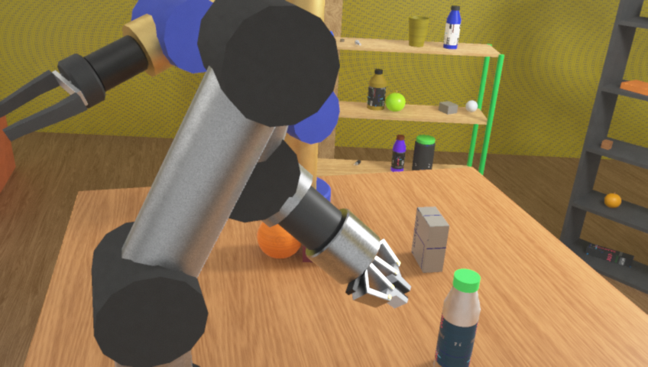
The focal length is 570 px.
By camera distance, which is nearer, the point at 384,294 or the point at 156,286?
the point at 156,286

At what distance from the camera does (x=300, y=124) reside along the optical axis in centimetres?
97.2

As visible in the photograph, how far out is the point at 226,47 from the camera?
1.402 feet

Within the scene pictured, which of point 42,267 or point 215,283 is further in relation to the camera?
point 42,267

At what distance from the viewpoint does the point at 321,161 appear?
223.8cm

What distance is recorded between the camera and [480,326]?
2.607 feet

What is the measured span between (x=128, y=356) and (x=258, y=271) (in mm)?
390

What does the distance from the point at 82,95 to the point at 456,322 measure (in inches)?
21.30

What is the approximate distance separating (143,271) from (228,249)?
455 mm

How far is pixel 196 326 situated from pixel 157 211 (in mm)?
114

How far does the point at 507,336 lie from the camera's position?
77.9 centimetres

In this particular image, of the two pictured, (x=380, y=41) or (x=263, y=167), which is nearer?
(x=263, y=167)

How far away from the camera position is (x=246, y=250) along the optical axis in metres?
0.947

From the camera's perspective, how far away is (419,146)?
2121mm

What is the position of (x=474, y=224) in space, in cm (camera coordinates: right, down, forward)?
(28.1, 7.6, 106.4)

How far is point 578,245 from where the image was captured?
105.14 inches

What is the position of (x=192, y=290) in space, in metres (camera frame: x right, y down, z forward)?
(-0.116, 0.094, 0.504)
